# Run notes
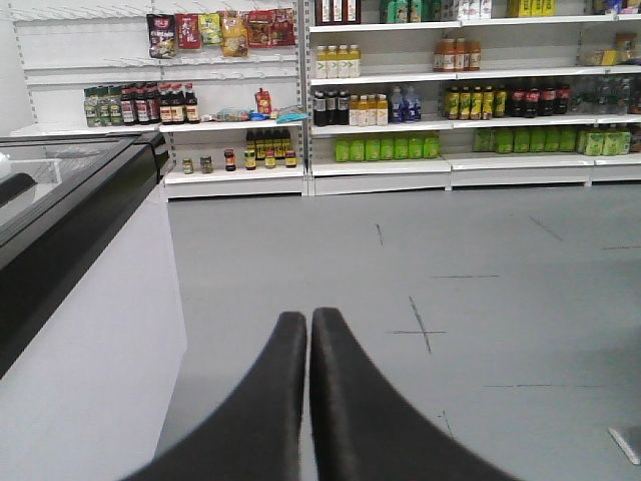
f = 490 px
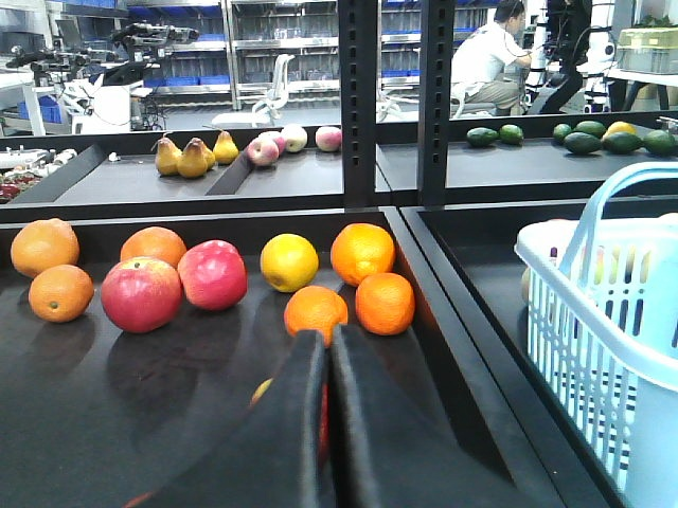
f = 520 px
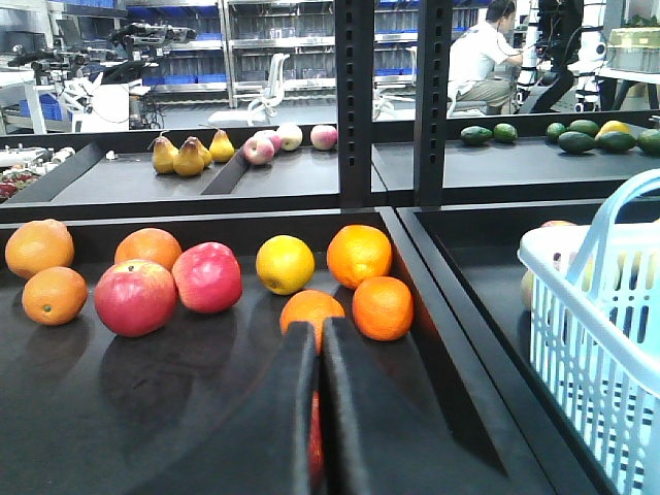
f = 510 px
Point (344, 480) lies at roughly 0.07 metres from the camera.
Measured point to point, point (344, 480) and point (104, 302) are 0.59 metres apart.
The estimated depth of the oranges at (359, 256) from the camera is 0.69 metres.
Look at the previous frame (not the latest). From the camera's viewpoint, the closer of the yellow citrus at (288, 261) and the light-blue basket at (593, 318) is the light-blue basket.
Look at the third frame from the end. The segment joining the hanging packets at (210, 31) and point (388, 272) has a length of 1.97 metres.
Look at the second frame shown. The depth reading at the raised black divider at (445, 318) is 0.55 metres.
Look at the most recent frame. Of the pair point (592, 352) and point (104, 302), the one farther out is point (104, 302).
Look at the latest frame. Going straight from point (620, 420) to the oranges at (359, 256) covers 0.37 metres.
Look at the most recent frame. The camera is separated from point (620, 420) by 0.37 metres.
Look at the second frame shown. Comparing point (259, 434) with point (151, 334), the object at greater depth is point (151, 334).
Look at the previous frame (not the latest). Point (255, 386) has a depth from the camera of 0.56 metres.
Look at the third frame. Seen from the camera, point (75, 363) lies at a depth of 0.59 metres.
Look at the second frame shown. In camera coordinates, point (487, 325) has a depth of 0.53 metres.
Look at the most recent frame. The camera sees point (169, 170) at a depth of 1.36 metres.
